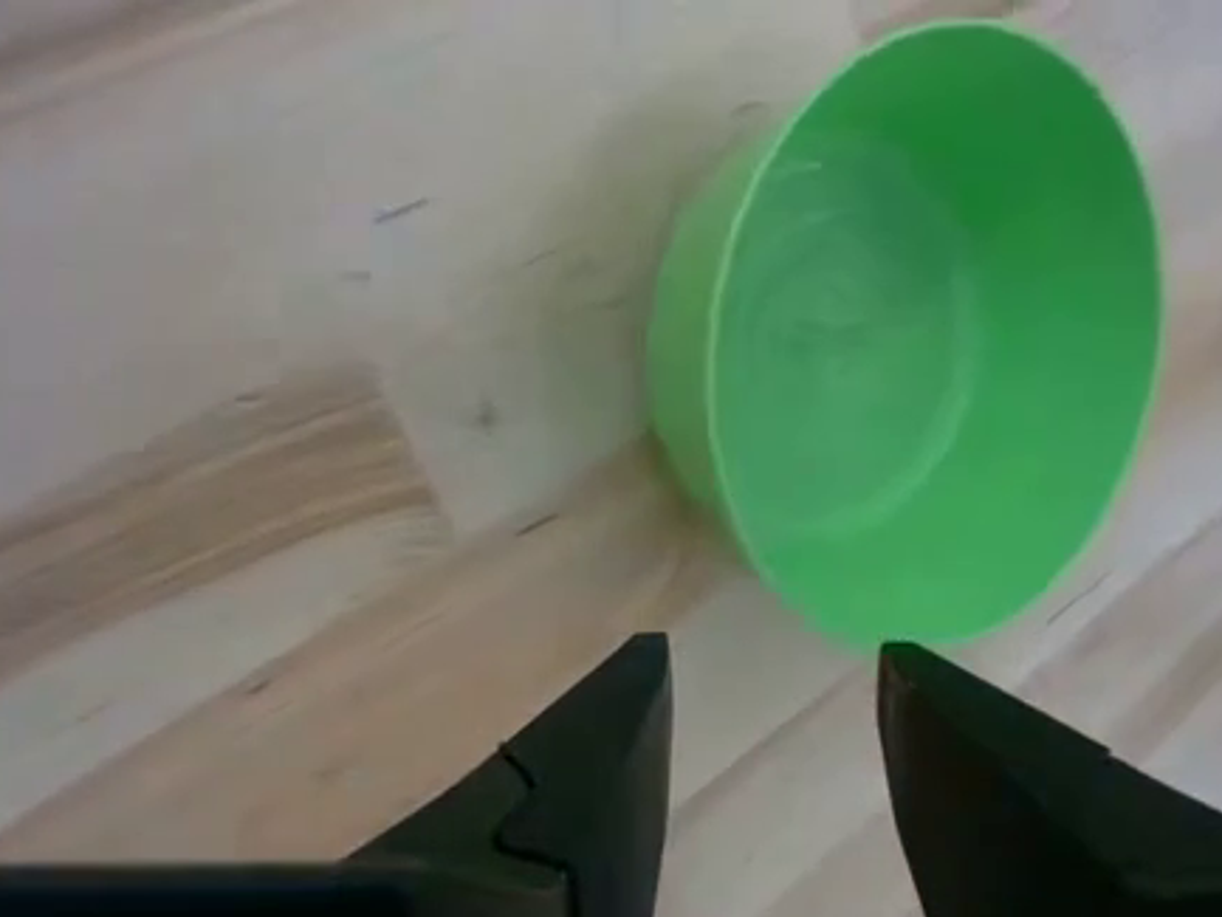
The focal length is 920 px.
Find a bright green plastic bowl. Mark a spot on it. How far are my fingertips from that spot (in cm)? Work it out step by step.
Where the fingertips would meet: at (778, 677), depth ≈ 11.0 cm
Bright green plastic bowl: at (907, 325), depth ≈ 22.0 cm
Ahead = object depth − fingertip depth = 22.0 − 11.0 = 11.0 cm
Right of the fingertips ≈ 4.1 cm
Down from the fingertips ≈ -6.5 cm
Total distance = √(ahead² + right² + down²) = √(11.0² + 4.1² + (-6.5)²) = 13.4 cm
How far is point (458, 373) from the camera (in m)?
0.174
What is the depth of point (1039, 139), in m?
0.191
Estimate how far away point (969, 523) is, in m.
0.223
